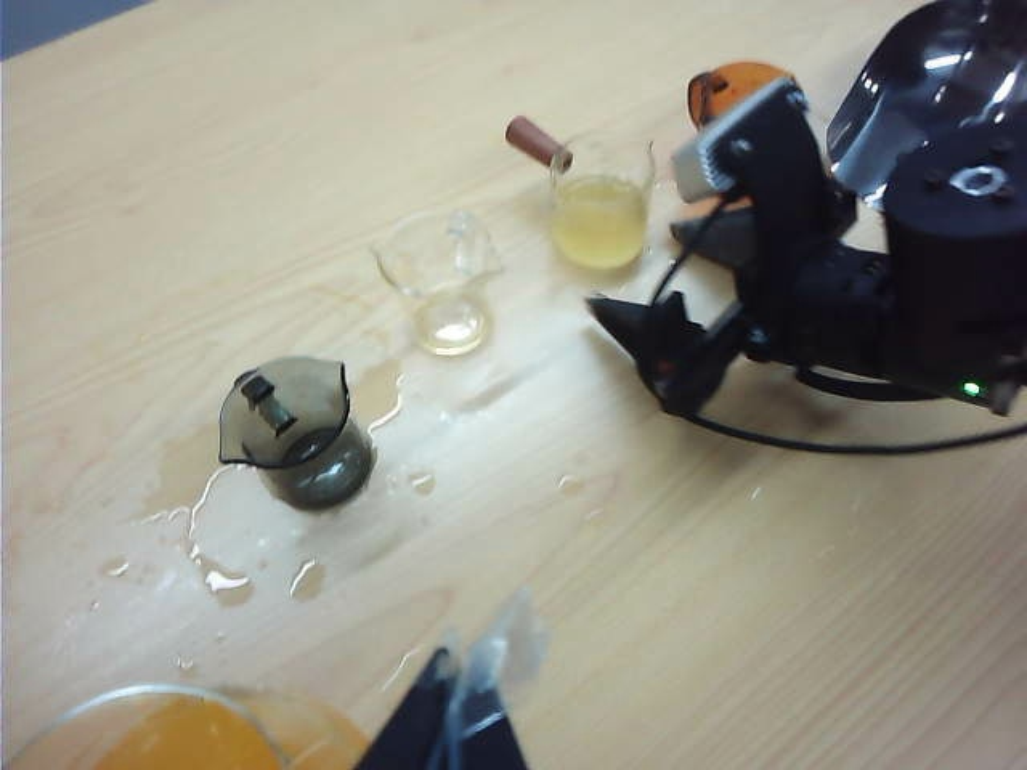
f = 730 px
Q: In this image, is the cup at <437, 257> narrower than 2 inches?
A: No
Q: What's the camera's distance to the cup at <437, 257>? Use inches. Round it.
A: 18
